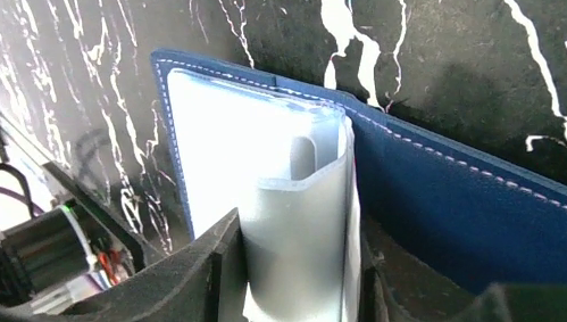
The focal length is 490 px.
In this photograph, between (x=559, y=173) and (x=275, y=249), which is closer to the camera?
(x=559, y=173)

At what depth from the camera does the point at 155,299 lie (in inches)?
3.08

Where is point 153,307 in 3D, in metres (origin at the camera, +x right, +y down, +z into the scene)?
(-0.019, 0.021, 0.073)

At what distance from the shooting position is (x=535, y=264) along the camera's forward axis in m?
0.101

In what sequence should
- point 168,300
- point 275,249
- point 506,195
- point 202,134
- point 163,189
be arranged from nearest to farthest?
1. point 168,300
2. point 506,195
3. point 275,249
4. point 202,134
5. point 163,189

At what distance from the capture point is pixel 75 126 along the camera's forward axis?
1.201 feet

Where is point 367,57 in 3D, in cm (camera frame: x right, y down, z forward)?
(2.2, -2.7, 12.5)

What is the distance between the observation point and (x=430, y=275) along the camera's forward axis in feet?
0.288

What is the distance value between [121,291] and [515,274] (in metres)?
0.082

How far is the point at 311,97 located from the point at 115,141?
0.203m

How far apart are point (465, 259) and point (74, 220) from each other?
37.9 centimetres

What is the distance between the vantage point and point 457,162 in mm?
108

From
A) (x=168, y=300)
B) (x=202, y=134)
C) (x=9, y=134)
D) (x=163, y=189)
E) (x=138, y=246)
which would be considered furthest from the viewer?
(x=9, y=134)

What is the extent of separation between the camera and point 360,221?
0.125m

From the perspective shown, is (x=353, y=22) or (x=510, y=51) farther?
(x=353, y=22)

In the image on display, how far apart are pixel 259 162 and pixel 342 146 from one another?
30 millimetres

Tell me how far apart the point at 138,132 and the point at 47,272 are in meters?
0.199

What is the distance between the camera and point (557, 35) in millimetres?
87

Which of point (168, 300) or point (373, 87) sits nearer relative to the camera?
point (168, 300)

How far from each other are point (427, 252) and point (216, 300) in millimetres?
56

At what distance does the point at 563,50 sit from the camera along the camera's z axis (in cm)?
8.7

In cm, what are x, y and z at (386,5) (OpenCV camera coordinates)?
(2.5, -3.7, 11.5)

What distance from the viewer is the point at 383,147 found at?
0.408 feet
